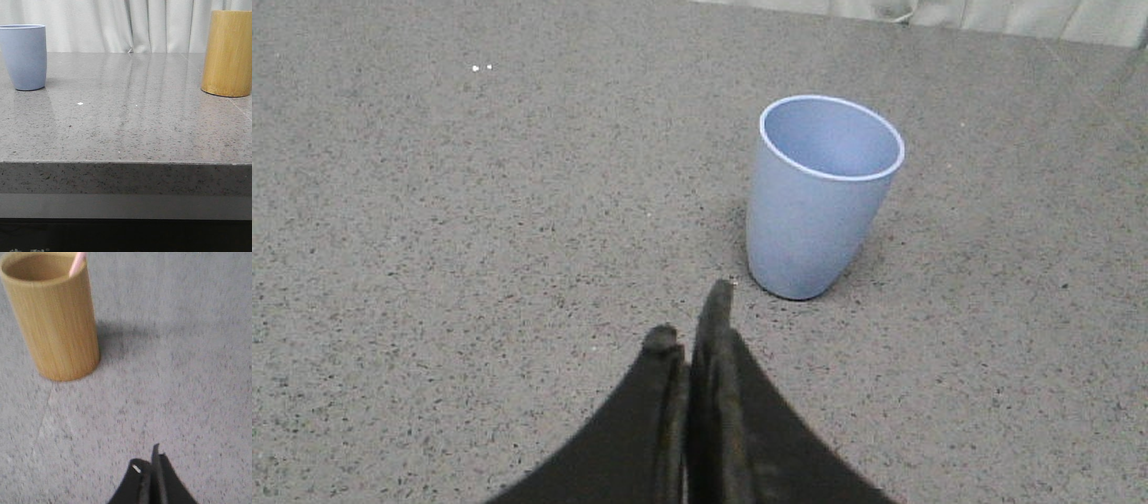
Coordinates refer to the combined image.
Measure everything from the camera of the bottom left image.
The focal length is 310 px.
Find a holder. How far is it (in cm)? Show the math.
Location: (54, 318)
Edge pixels: (16, 319), (93, 308)
Apparent size = √((93 - 16)² + (319 - 308)²) = 78 px
Actual size ≈ 7.6 cm
Depth = focal length × actual size / apparent size = 310 × 7.6 / 78 = 30.2 cm
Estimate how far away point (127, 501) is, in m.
0.083
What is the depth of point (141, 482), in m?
0.093
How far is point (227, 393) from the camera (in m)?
0.357
